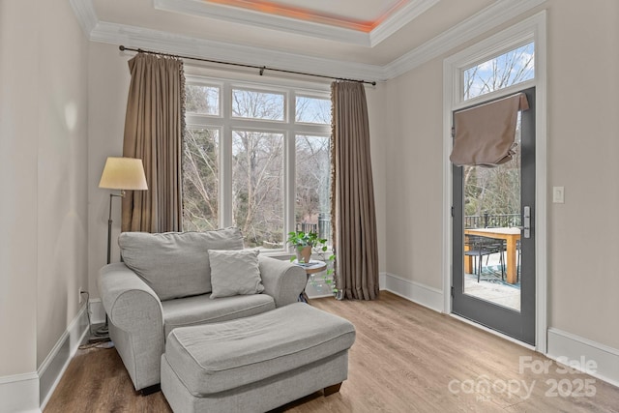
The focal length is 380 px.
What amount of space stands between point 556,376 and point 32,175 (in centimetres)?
337

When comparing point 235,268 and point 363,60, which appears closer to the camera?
point 235,268

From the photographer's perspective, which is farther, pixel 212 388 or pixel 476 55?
pixel 476 55

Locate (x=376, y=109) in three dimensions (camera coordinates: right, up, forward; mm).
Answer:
(824, 1185, 4652)

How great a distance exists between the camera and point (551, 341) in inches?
108

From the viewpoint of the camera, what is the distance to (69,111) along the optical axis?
9.18 feet

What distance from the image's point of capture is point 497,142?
10.1ft

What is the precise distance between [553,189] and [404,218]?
1.79 meters

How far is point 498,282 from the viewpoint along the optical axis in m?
3.24

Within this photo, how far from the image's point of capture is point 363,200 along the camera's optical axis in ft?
14.3

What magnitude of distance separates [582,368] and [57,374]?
3413 mm

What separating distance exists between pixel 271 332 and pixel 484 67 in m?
2.96

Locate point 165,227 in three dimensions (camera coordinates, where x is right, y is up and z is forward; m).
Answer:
(-1.34, -0.20, 3.55)

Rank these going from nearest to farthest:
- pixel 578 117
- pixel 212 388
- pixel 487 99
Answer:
pixel 212 388 < pixel 578 117 < pixel 487 99

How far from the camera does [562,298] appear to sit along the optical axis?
270cm

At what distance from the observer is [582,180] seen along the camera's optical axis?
2555mm

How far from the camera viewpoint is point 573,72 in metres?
2.61

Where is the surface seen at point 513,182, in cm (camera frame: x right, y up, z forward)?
(165, 20, 308)

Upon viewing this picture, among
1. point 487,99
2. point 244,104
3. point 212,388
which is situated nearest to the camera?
point 212,388

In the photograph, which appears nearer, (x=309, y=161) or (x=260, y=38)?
(x=260, y=38)

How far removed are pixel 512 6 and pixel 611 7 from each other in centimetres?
75

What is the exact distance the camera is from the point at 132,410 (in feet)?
6.80

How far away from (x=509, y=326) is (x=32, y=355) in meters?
3.30
